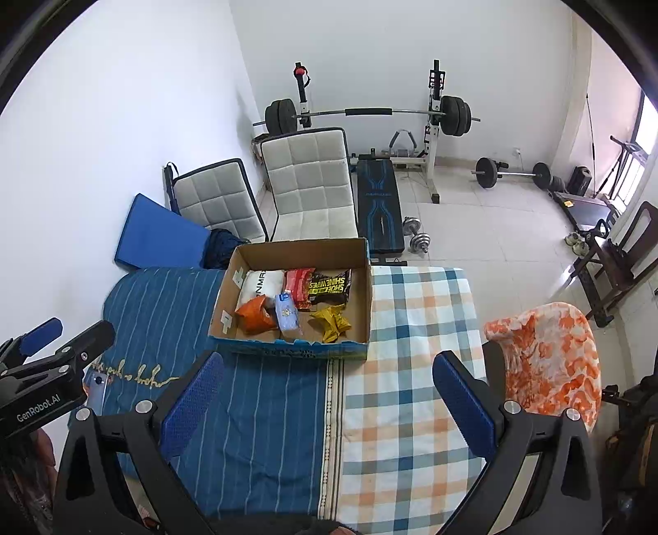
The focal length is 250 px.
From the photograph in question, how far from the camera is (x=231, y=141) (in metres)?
1.53

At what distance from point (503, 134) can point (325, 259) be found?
2.39 m

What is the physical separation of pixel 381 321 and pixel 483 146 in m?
2.33

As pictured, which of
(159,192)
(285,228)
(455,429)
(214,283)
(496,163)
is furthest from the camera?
(496,163)

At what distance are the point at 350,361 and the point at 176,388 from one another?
1.599 feet

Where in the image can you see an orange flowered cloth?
(547, 362)

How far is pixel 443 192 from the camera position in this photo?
1.91 meters

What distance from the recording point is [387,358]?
0.52 metres

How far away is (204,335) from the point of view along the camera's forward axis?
614 millimetres

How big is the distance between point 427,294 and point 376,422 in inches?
12.83

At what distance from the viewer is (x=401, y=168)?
2.15m

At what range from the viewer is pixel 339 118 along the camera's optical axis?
1803 mm

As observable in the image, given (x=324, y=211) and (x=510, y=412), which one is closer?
(x=510, y=412)

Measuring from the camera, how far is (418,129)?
5.870 ft

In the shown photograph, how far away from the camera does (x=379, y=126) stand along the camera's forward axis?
1829 millimetres

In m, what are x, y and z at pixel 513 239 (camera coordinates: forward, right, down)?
(1.557, 1.436, -0.312)

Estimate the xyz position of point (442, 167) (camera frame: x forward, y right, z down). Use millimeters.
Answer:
(2133, 1136, -1097)

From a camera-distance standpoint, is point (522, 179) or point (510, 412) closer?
point (510, 412)
